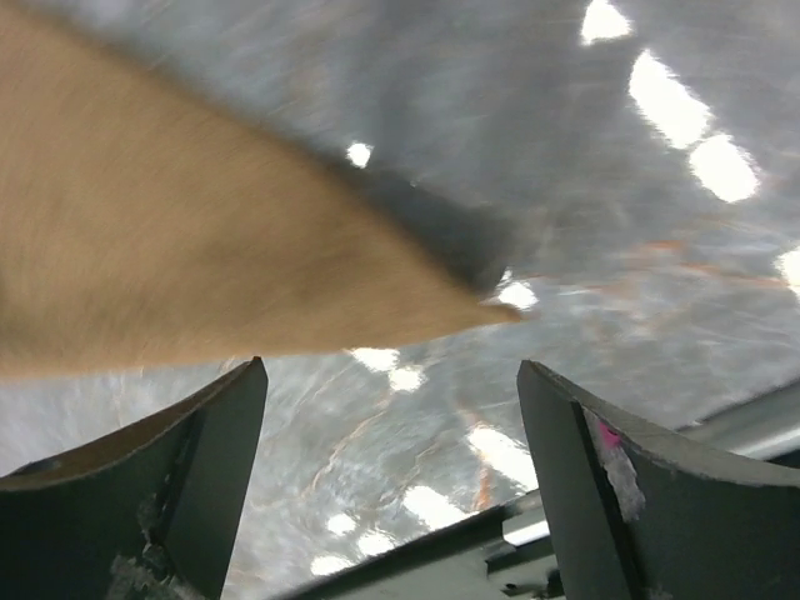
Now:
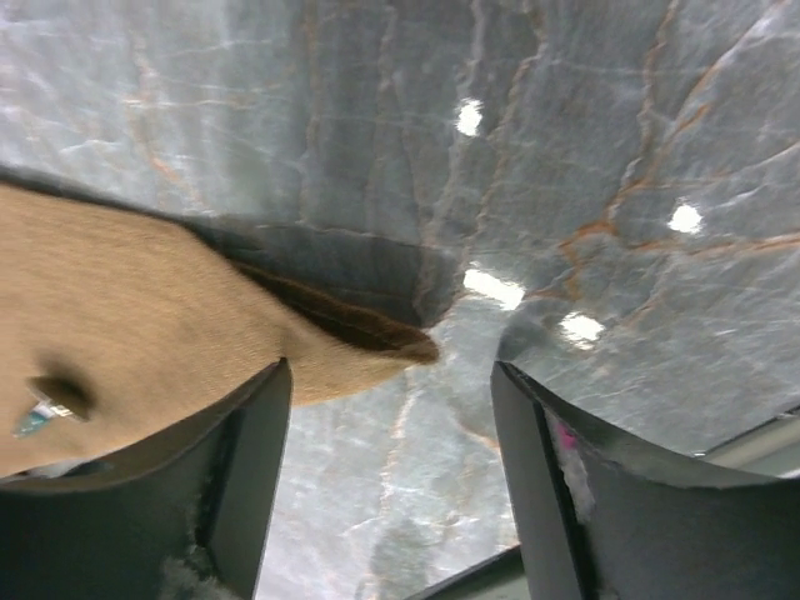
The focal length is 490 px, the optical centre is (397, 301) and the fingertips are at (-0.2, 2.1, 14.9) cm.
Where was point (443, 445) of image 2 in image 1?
[423, 419]
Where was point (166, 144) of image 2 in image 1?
[322, 66]
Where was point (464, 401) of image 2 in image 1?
[470, 376]
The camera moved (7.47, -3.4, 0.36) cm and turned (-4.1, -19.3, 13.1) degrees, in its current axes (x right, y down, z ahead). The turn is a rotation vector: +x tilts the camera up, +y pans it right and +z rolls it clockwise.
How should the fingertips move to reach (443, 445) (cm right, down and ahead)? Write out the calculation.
Same point in image 1: (423, 419)
Lens distortion: small
With the camera's turn undone = (423, 419) rotated by (4.1, 19.3, -13.1) degrees = (620, 362)
Shift in x = 620 - 443 = 177 px
Pixels from centre = 620 - 397 = 223 px
Depth = (focal length × move right - pixels from centre × move ahead) / shift = (490 × 7.47 - 223 × 0.36) / 177 = (3660.3 - 80.28) / 177 = 3580.02 / 177 = 20.2 cm
Right of the camera = (x - centre x) × depth / focal length = (443 - 397) × 20.2 / 490 = 1.9 cm
Down from the camera = (y - centre y) × depth / focal length = (445 - 301) × 20.2 / 490 = 5.9 cm
Offset = (right, down, depth) - fingertips = (1.9, 5.9, 20.2) - (-0.2, 2.1, 14.9) = (2.1, 3.8, 5.3) cm
If I closed now, would that point be between the fingertips? no
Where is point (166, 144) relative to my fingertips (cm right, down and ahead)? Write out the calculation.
Same point in image 1: (322, 66)
Lens distortion: small
With the camera's turn undone = (322, 66) rotated by (4.1, 19.3, -13.1) degrees = (430, 30)
Shift in x = 430 - 166 = 264 px
Pixels from centre = 430 - 397 = 33 px
Depth = (focal length × move right - pixels from centre × move ahead) / shift = (490 × 7.47 - 33 × 0.36) / 264 = (3660.3 - 11.88) / 264 = 3648.42 / 264 = 13.8 cm
Right of the camera = (x - centre x) × depth / focal length = (166 - 397) × 13.8 / 490 = -6.5 cm
Down from the camera = (y - centre y) × depth / focal length = (144 - 301) × 13.8 / 490 = -4.4 cm
Offset = (right, down, depth) - fingertips = (-6.5, -4.4, 13.8) - (-0.2, 2.1, 14.9) = (-6.3, -6.5, -1.1) cm
If I closed now, would that point be between the fingertips? no
